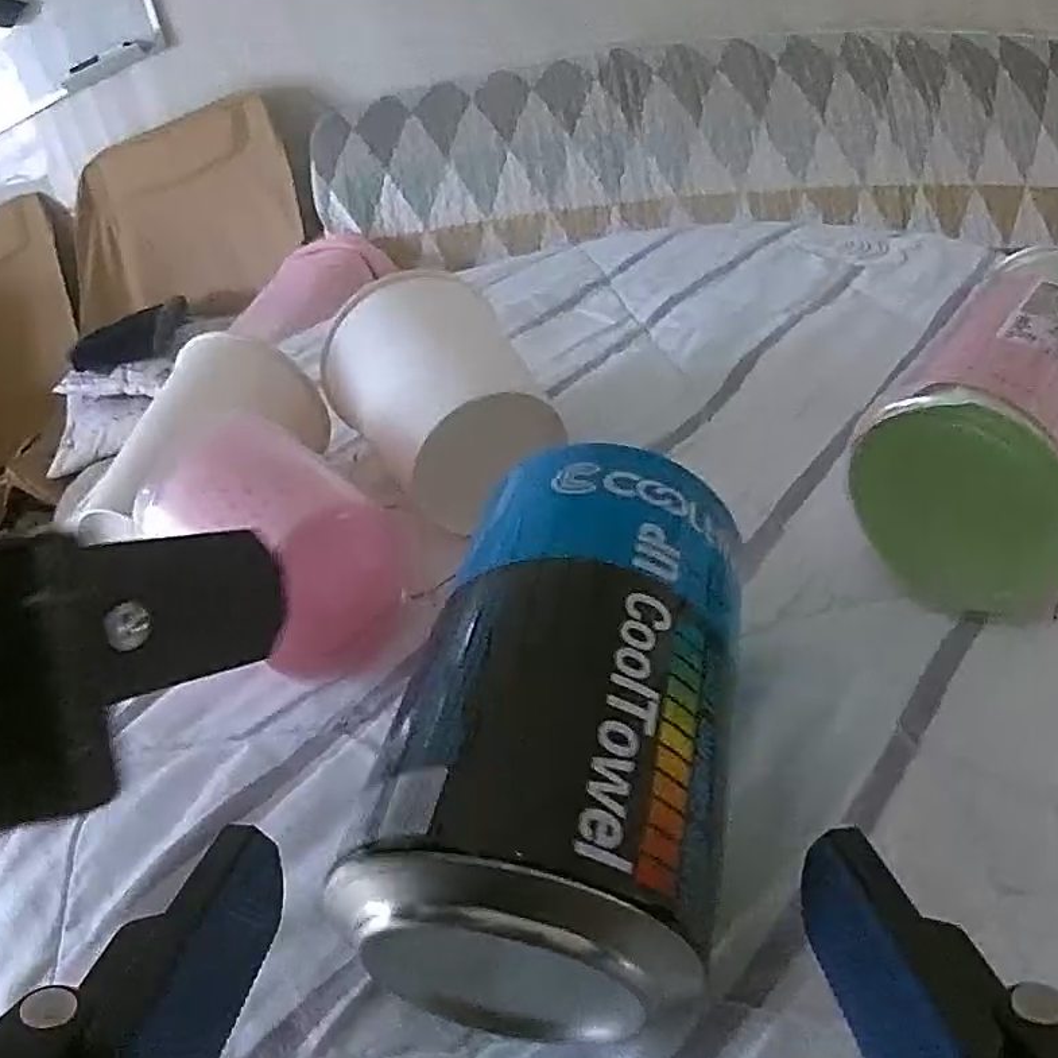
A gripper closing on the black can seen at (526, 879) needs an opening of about 5.7 centimeters.
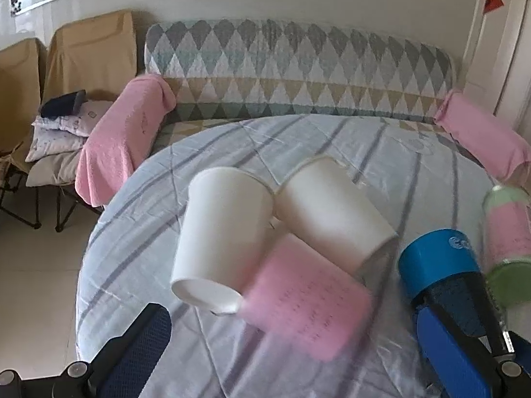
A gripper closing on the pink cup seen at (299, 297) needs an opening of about 6.3 centimeters.
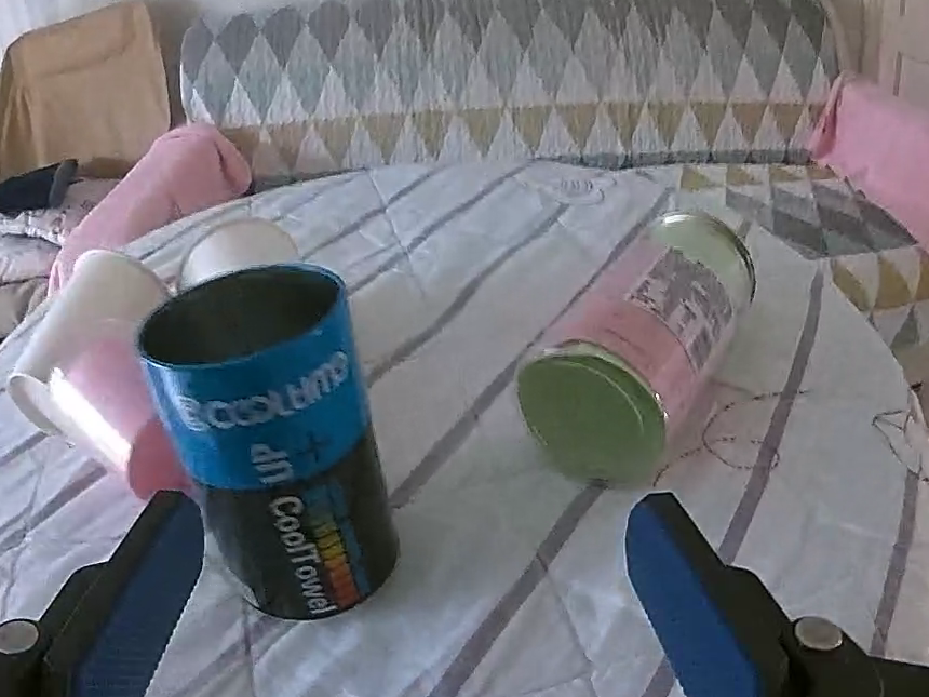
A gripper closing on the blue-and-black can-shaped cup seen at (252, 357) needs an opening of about 5.7 centimeters.
